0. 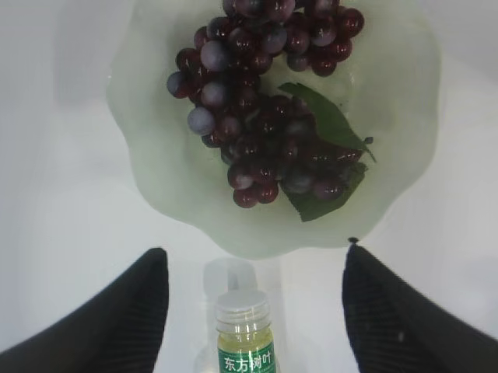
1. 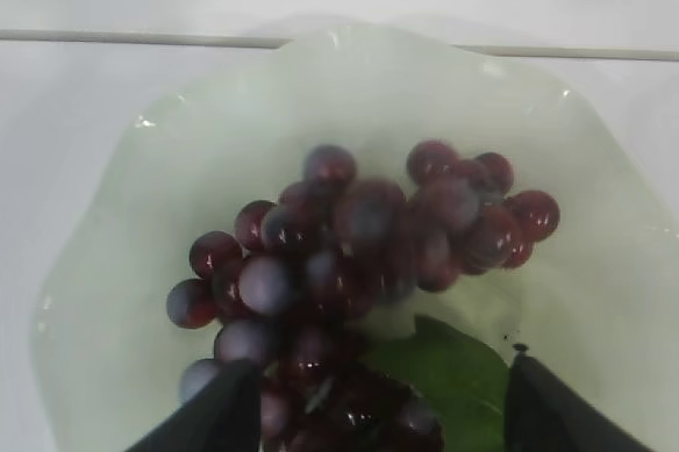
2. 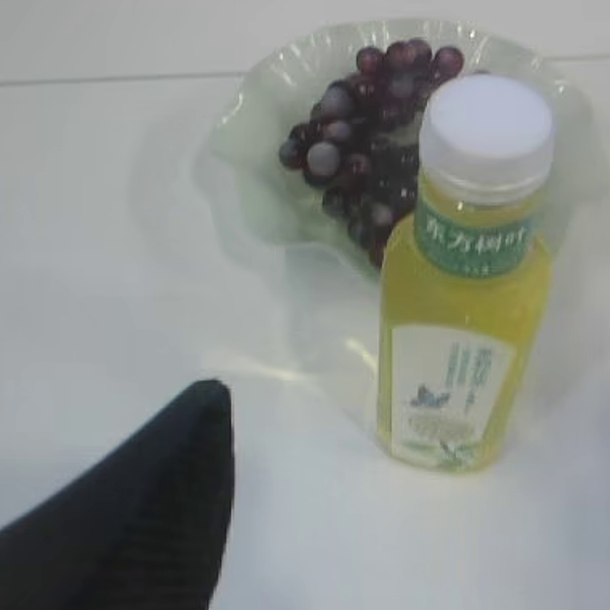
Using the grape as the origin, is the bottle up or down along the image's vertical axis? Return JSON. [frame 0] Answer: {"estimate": "down"}
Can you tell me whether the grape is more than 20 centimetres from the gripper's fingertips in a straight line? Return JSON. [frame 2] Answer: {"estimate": true}
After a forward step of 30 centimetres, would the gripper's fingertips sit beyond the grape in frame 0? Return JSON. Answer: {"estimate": true}
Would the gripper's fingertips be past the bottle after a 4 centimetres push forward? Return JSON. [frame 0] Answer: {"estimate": false}
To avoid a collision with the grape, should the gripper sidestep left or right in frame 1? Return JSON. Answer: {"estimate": "right"}
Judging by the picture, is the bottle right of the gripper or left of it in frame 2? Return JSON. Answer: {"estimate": "right"}
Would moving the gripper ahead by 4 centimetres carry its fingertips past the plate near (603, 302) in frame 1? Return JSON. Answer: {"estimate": false}
